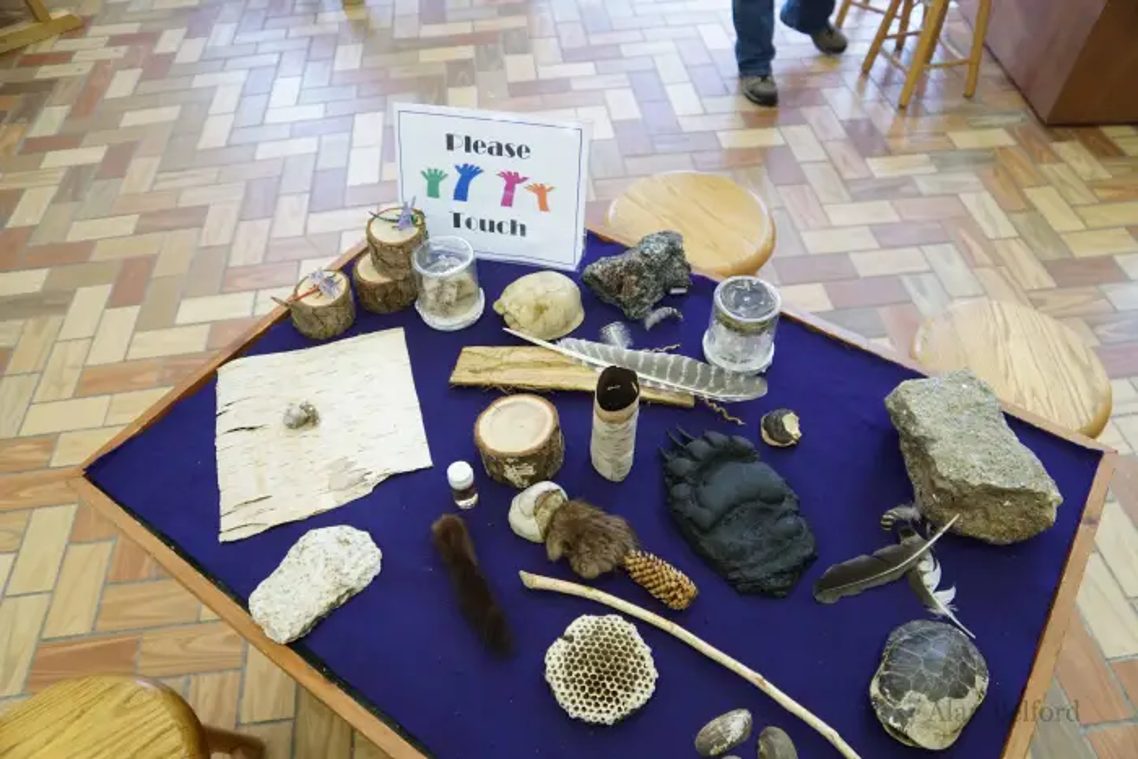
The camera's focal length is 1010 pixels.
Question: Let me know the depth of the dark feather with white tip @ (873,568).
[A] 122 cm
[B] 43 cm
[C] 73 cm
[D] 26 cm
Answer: [A]

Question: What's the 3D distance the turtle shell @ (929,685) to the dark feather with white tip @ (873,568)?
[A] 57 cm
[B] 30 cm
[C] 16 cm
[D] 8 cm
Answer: [C]

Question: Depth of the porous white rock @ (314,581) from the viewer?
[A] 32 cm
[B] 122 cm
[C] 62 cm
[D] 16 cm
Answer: [B]

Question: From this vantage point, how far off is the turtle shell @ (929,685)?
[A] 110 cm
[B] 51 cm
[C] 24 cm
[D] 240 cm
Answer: [A]

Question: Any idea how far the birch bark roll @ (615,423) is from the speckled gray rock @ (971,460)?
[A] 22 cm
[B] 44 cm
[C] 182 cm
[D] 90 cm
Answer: [B]

